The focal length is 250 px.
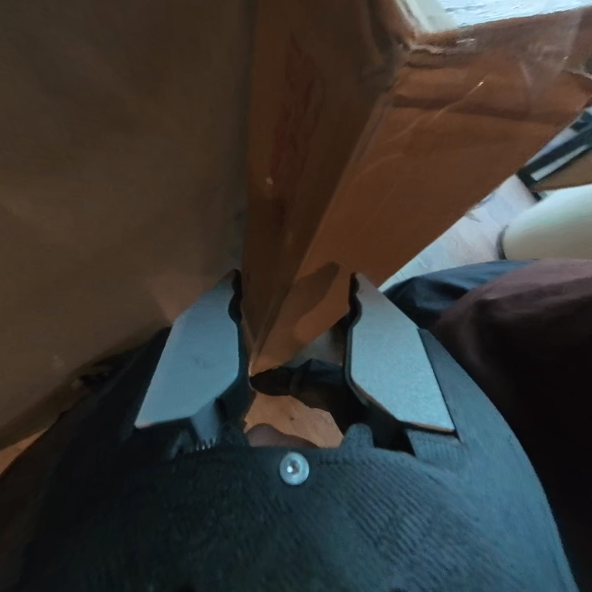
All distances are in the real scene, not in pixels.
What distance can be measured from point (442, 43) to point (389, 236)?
9.5cm

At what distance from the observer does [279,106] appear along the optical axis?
146 millimetres

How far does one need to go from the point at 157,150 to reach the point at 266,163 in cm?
8.1

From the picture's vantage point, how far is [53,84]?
0.354 feet

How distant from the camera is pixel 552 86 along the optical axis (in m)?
0.089

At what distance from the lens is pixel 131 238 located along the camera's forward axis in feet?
0.753

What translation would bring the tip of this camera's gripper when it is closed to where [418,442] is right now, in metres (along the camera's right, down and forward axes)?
(0.029, 0.049, -0.094)

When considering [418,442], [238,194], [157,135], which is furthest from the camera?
[238,194]

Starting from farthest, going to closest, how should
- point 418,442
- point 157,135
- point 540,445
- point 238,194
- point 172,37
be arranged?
point 238,194 → point 540,445 → point 157,135 → point 172,37 → point 418,442

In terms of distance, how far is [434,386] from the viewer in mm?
70

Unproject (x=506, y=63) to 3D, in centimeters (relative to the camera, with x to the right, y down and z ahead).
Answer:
(6.5, -7.2, 7.7)

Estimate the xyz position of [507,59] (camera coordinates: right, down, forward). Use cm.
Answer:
(6.5, -7.3, 7.6)

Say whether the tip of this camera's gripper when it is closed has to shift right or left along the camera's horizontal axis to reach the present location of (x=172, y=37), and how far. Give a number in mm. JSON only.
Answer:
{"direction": "left", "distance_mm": 61}

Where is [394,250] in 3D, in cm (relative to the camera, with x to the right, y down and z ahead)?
(6.8, -3.1, 17.2)

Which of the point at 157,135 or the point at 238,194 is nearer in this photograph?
the point at 157,135

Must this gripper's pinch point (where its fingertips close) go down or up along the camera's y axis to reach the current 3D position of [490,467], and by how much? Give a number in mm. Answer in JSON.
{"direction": "down", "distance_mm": 52}

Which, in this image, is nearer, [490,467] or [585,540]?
[490,467]

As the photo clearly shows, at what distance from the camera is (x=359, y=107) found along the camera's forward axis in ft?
0.273

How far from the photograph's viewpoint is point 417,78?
0.073 metres

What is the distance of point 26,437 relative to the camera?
0.522 m

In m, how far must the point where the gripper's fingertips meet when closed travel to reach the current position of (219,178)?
0.152

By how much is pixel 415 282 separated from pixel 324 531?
54.0 cm

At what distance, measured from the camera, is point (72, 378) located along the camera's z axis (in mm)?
454

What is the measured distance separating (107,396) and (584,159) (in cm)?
23.7

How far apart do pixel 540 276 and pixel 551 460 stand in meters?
0.253

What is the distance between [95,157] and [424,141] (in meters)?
0.177

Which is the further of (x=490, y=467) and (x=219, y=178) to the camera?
(x=219, y=178)
